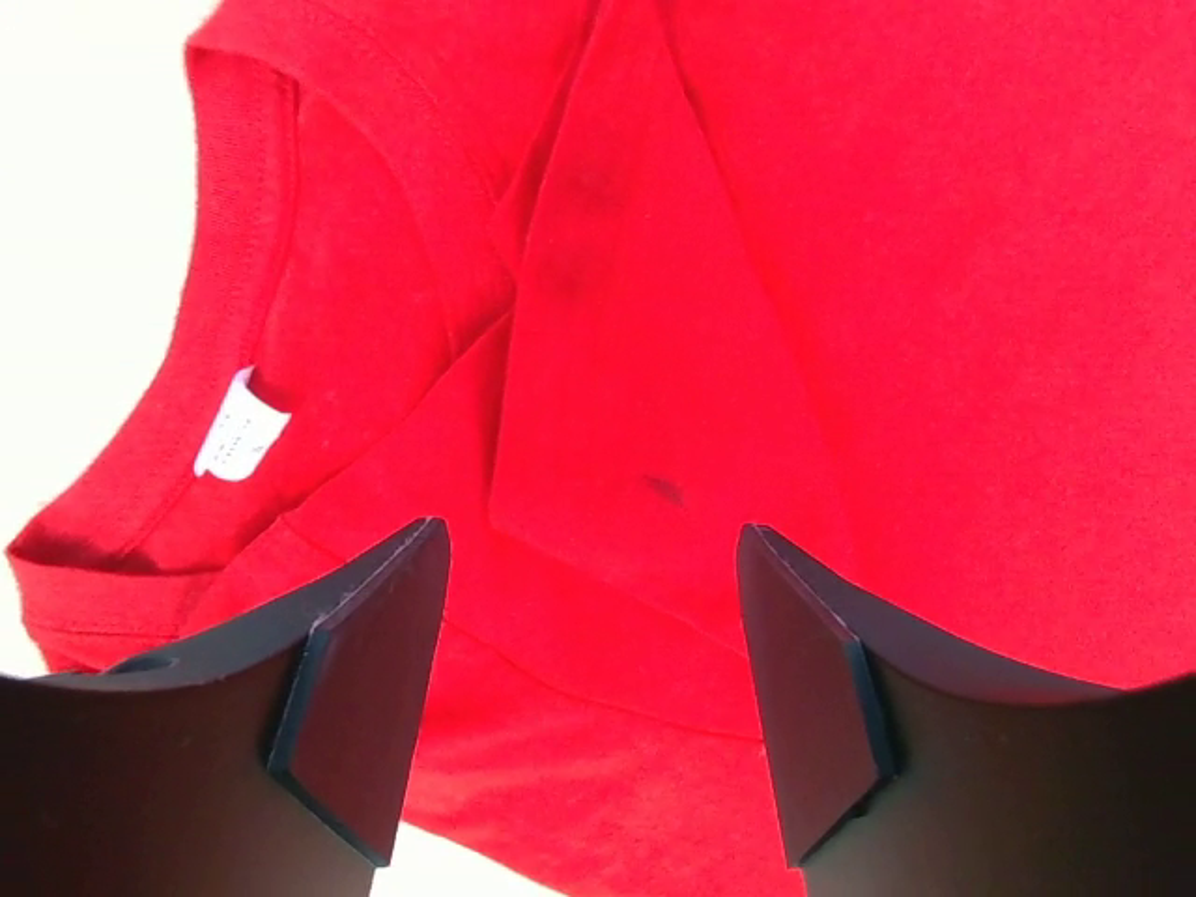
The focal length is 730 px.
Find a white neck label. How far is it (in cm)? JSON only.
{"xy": [247, 425], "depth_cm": 18.8}
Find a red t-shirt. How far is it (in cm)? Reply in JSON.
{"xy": [600, 284], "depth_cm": 18.3}
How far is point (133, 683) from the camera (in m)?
0.060
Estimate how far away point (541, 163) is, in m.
0.182
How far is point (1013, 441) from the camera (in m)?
0.194
